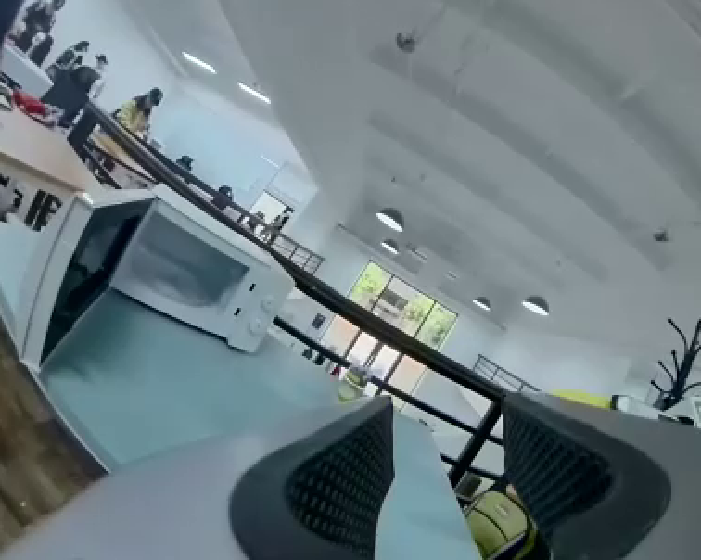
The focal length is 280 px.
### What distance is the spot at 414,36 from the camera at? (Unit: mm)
~1743 millimeters

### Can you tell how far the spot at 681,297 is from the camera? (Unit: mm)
~2405 millimeters

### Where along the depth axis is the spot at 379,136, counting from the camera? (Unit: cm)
~455.1 centimeters

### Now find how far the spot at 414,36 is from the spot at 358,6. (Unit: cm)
~109.1 centimeters

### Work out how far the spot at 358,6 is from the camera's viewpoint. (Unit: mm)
~2214 millimeters

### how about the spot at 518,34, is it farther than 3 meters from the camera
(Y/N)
N

